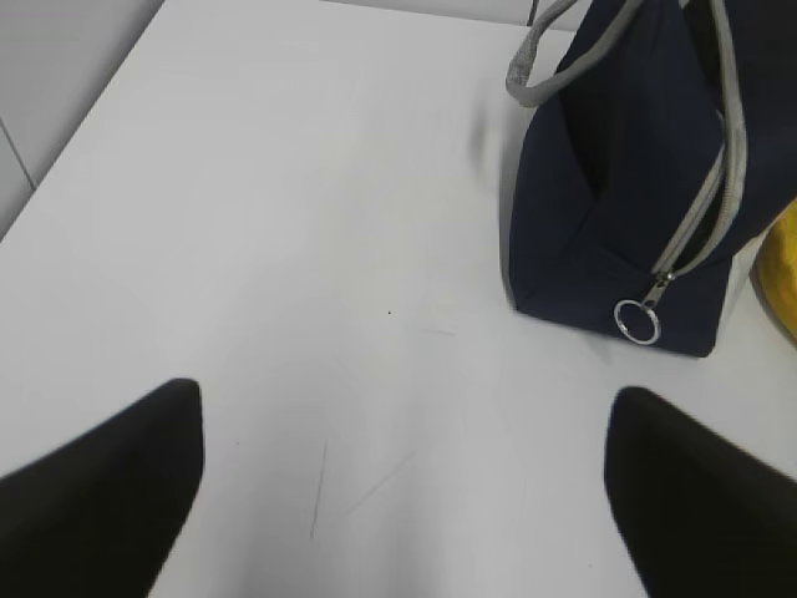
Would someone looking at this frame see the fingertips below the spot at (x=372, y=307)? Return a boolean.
True.

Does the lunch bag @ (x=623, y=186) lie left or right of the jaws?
For the lunch bag @ (x=623, y=186), it's right.

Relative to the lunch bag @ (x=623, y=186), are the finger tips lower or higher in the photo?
In the photo, the finger tips appear lower than the lunch bag @ (x=623, y=186).

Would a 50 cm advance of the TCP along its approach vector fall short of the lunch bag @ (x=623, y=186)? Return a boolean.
False

